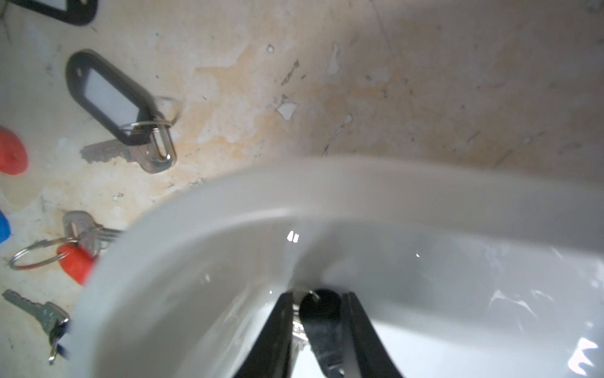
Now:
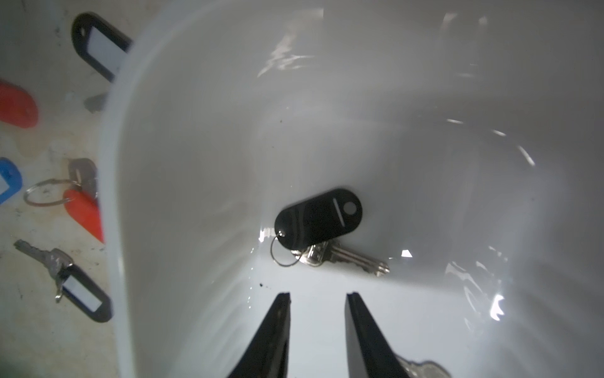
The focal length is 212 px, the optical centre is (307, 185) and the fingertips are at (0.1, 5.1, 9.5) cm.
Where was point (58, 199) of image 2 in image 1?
[50, 256]
